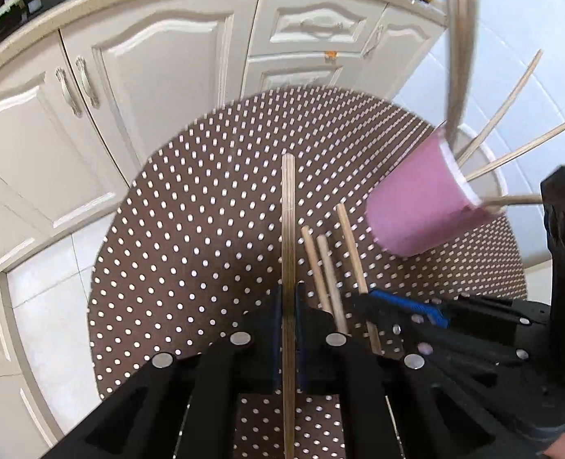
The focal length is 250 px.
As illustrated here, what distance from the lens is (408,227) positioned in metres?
0.18

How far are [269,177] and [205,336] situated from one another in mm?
140

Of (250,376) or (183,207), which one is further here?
(183,207)

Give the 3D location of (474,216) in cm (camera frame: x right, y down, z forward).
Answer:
(12.6, -0.8, 13.0)

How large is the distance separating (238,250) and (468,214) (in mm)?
166

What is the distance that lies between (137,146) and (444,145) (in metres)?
0.71

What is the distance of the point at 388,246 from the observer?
0.21 metres

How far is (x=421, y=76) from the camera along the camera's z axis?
83.7 centimetres

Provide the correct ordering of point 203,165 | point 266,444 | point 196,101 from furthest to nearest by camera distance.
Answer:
1. point 196,101
2. point 203,165
3. point 266,444

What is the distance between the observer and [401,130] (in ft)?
0.94

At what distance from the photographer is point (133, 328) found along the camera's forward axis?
15.1 cm

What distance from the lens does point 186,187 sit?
19.7cm

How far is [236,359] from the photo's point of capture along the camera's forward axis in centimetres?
7.1

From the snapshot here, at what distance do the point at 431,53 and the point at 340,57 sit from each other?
0.50 m

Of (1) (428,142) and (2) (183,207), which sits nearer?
(1) (428,142)

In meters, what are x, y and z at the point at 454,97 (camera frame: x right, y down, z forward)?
(0.100, -0.077, 0.107)

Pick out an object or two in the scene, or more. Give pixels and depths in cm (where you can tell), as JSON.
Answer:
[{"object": "long pale wooden chopstick", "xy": [288, 237]}, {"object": "round brown white-dotted tablecloth", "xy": [188, 237], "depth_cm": 18.4}, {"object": "pink paper cup", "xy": [417, 204], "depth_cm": 16.2}]

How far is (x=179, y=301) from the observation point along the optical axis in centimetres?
16.6
